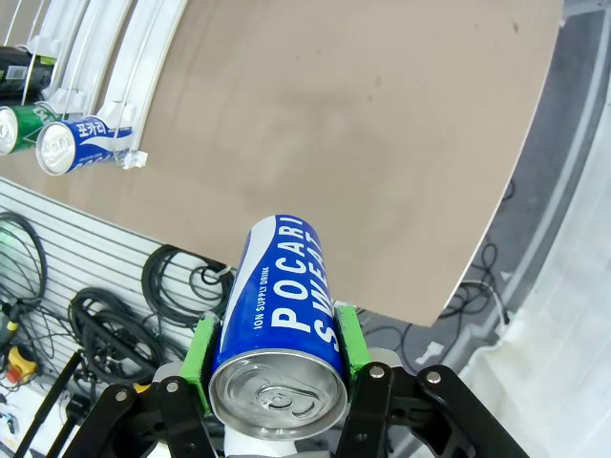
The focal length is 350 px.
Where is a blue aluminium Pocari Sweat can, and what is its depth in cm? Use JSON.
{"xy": [277, 384], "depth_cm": 10.9}
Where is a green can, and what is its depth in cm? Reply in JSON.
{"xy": [22, 123], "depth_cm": 25.4}
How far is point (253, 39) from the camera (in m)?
0.360
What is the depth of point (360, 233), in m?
0.444
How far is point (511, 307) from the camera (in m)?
1.500
